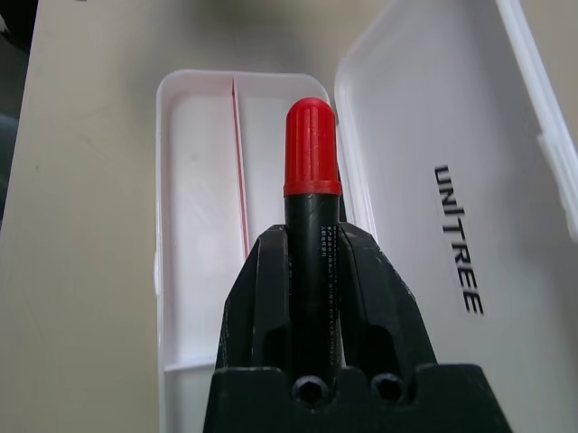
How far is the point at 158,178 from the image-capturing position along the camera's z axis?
0.551 feet

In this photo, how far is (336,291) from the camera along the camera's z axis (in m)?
0.105

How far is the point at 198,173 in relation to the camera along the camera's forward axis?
0.573ft

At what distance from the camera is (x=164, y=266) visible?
156mm

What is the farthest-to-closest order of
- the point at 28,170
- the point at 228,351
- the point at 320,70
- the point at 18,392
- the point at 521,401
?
1. the point at 320,70
2. the point at 28,170
3. the point at 18,392
4. the point at 521,401
5. the point at 228,351

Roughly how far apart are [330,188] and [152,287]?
9.4 centimetres

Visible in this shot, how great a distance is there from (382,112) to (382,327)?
0.115 metres

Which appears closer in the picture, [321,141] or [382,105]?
[321,141]

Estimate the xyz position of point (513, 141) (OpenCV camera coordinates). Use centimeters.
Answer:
(6.9, -2.3, 10.6)

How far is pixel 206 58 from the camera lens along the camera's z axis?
19.6 centimetres

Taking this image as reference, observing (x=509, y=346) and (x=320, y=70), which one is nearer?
(x=509, y=346)

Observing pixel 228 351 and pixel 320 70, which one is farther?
pixel 320 70

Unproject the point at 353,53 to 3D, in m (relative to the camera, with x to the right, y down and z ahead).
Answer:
(0.034, -0.080, 0.174)

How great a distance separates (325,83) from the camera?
205mm

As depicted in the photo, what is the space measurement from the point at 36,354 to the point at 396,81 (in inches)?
7.37

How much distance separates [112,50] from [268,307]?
174 millimetres

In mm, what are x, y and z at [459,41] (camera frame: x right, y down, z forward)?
(62, -62, 125)

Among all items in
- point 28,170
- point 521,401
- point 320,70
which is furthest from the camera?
point 320,70

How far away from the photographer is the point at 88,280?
0.500 ft

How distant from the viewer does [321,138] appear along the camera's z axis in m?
0.115

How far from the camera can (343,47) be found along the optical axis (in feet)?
0.707

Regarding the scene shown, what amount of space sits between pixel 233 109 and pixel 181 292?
9.8cm
